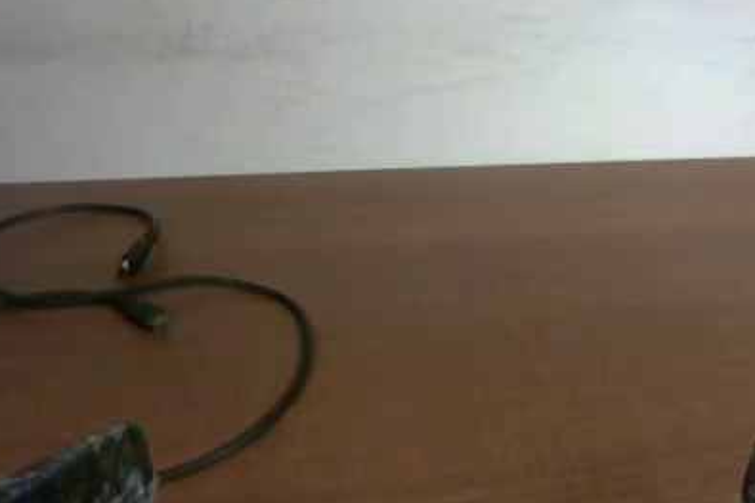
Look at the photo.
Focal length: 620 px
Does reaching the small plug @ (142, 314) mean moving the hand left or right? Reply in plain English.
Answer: Horizontally, the small plug @ (142, 314) is offset from the gripper to the left.
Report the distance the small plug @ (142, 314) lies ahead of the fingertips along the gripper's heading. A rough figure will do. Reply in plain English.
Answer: The small plug @ (142, 314) lies ahead of the gripper tips, along the gripper axis, by 11 in.
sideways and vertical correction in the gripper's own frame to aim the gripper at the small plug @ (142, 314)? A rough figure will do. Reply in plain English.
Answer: The sideways and vertical offset from the gripper's axis to the small plug @ (142, 314) is 8 in left and 6 in down.
